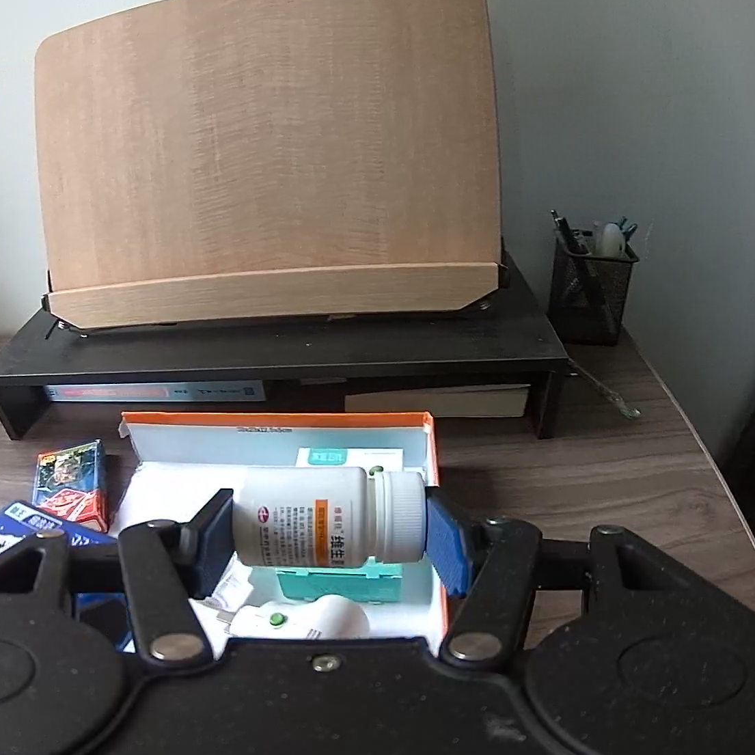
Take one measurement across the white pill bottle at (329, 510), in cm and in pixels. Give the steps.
Real span ~ 2.6 cm
Opposite edges: (329, 468), (329, 566)
Span in the image = 566 - 468 = 98 px
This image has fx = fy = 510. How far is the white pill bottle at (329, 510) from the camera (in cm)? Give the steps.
Distance = focal length * real span / span in the image = 510 * 2.6 / 98 = 13.5 cm
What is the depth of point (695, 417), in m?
0.615
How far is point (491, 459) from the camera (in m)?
0.363
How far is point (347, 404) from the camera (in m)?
0.396
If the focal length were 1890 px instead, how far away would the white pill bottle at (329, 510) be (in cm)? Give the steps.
Distance = focal length * real span / span in the image = 1890 * 2.6 / 98 = 50.1 cm
